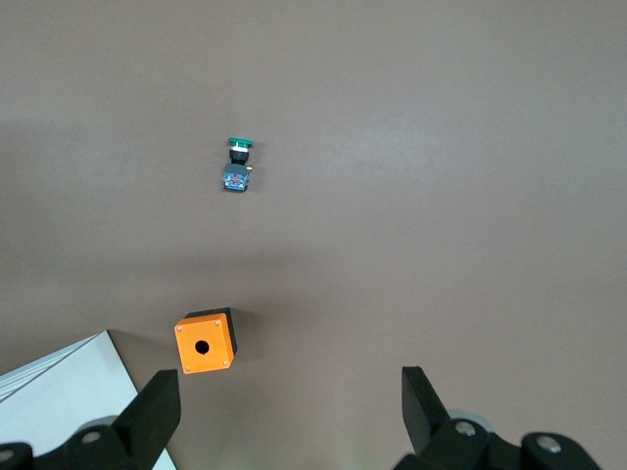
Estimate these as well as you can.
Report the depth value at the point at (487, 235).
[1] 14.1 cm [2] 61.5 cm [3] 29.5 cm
2

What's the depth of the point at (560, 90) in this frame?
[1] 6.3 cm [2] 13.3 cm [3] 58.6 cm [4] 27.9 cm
3

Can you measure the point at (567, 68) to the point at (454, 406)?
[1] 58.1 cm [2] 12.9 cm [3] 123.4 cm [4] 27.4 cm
1

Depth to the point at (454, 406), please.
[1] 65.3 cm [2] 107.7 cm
1

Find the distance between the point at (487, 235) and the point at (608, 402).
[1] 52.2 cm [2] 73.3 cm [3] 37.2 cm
3

